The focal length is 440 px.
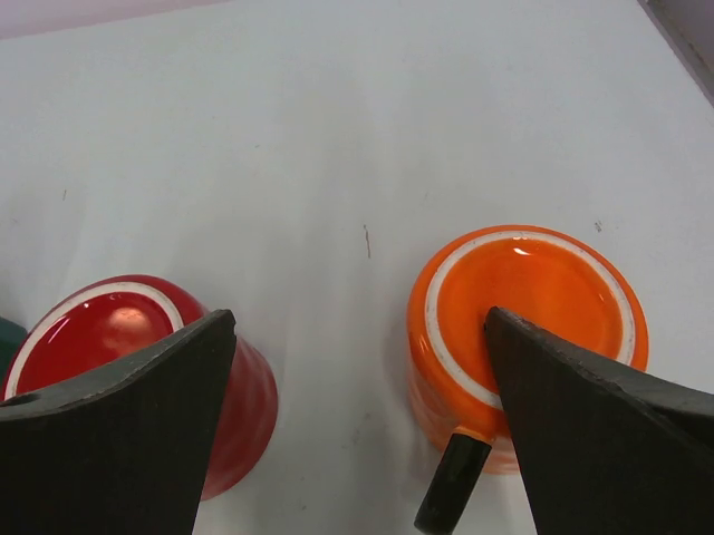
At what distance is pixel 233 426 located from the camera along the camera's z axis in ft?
0.602

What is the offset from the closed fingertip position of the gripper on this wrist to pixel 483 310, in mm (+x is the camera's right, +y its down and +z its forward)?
(45, -2, 8)

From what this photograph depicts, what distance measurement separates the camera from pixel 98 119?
1.204 feet

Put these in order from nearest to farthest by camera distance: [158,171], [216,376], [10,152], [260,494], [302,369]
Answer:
[216,376] → [260,494] → [302,369] → [158,171] → [10,152]

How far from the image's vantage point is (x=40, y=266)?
294 mm

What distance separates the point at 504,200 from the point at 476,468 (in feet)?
0.593

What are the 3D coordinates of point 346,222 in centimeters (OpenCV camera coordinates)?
(-1.0, -3.1, 28.1)

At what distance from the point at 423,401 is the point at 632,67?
12.11 inches

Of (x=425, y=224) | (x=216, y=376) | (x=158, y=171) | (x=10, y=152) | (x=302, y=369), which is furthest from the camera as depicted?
(x=10, y=152)

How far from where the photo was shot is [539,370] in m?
0.105

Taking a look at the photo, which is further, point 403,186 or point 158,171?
point 158,171

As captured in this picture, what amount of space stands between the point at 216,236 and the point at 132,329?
0.119 meters

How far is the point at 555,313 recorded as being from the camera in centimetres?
15.5

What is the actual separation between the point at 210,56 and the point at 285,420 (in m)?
0.336

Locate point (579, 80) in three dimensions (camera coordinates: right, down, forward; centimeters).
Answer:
(16.1, -14.0, 31.9)

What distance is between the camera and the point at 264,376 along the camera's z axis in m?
0.222

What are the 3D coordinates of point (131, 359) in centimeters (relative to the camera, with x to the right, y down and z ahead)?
(-5.3, 2.0, 9.9)

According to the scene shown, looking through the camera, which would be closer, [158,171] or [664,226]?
[664,226]

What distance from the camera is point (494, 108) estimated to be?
1.036 ft

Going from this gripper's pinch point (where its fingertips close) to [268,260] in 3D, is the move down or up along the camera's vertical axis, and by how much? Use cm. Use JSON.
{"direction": "up", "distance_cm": 2.3}

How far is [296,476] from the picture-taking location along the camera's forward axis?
209mm

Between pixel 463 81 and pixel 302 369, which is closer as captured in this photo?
pixel 302 369

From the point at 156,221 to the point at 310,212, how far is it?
0.110 meters

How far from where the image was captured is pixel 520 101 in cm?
31.6

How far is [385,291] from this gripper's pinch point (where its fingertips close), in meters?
0.104

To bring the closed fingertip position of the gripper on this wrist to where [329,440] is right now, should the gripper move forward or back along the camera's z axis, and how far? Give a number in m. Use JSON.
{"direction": "forward", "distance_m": 0.066}

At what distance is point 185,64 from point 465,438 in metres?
0.399
